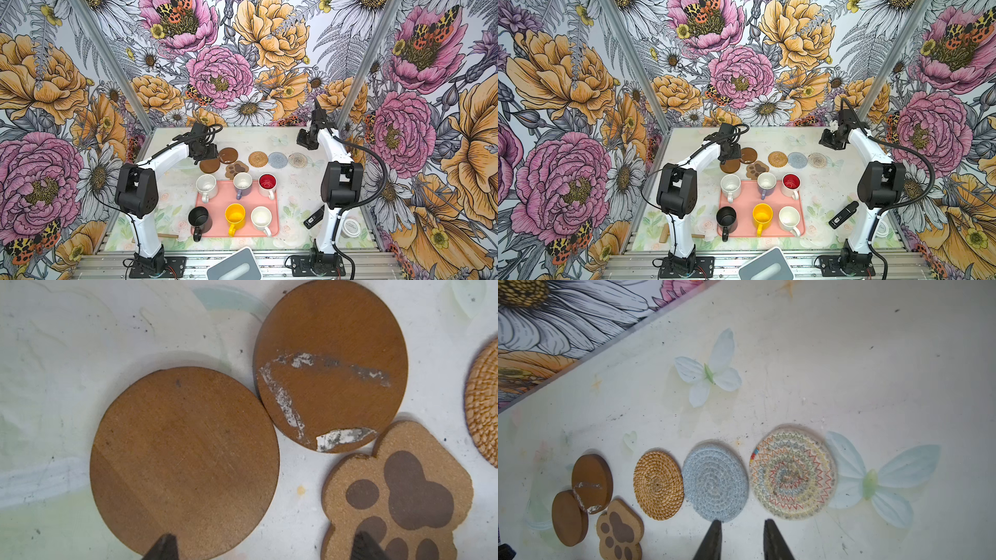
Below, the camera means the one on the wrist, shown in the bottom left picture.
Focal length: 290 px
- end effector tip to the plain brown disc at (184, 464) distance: 9.1 cm.
